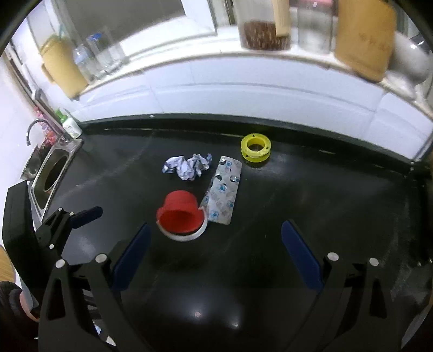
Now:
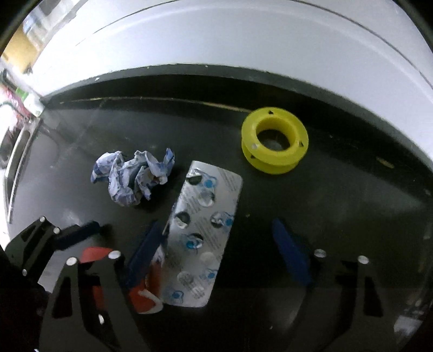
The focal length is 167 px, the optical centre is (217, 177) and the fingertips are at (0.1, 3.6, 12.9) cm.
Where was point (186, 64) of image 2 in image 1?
[212, 114]
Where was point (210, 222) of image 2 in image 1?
[230, 179]
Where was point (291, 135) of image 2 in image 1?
[263, 144]
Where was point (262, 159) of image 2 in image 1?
[249, 155]
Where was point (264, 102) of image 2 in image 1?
[250, 131]
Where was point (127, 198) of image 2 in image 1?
[191, 173]
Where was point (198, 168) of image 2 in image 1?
[223, 158]
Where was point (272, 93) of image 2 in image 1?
[254, 126]
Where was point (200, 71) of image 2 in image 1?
[220, 118]
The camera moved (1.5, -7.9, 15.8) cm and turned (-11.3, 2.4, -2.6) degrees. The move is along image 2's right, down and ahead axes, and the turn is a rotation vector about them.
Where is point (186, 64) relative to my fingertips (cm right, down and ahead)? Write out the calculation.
Match in image 1: (212, 114)
Lens distortion: too large to triangulate
Depth ≈ 14.0 cm
Right of the camera ≈ -3.2 cm
Down from the camera ≈ -11.6 cm
Offset = (right, down, depth) − fingertips = (-3.2, -11.6, 14.0) − (0.1, 3.6, 12.9) = (-3.3, -15.2, 1.1) cm
If I closed now, would that point be between the fingertips? no
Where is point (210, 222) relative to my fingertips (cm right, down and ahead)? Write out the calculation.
Match in image 1: (230, 179)
Lens distortion: small
Without the rotation = (230, 179) rotated by (11.3, -2.4, 2.6) degrees = (224, 146)
Disparity in y = 146 − 222 = -76 px
Pixels from centre = 146 − 177 = -31 px
Depth = (focal length × move down − pixels from centre × move ahead) / disparity = (167 × (-7.9) − (-31) × 15.8) / (-76) = (-1319.3 − (-489.8)) / (-76) = -829.5 / (-76) = 10.9 cm
Right of the camera = (x − centre x) × depth / focal length = (210 − 217) × 10.9 / 167 = -0.5 cm
Down from the camera = (y − centre y) × depth / focal length = (222 − 177) × 10.9 / 167 = 2.9 cm
Offset = (right, down, depth) − fingertips = (-0.5, 2.9, 10.9) − (0.1, 3.6, 12.9) = (-0.6, -0.7, -2.0) cm
If I closed now, would that point be between the fingertips? maybe
